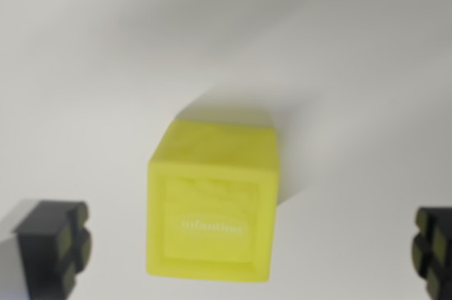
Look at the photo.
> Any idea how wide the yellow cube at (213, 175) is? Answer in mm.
55
